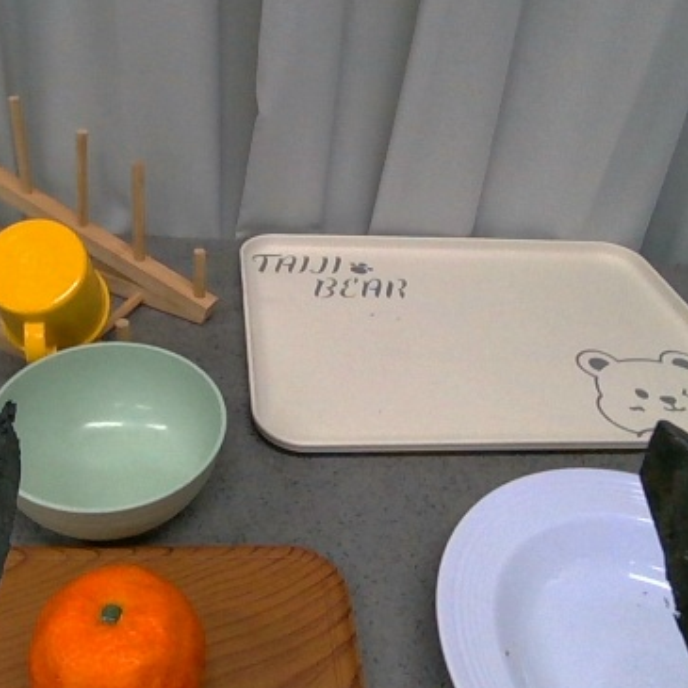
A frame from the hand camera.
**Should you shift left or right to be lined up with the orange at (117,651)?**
left

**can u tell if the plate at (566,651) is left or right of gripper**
right

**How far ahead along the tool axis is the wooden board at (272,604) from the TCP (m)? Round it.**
around 0.18 meters

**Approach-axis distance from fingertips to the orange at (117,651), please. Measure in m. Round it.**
around 0.11 meters

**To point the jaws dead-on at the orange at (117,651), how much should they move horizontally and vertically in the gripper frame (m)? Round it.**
0.06 meters left, 0.20 meters down

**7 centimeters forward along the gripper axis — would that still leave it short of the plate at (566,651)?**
yes

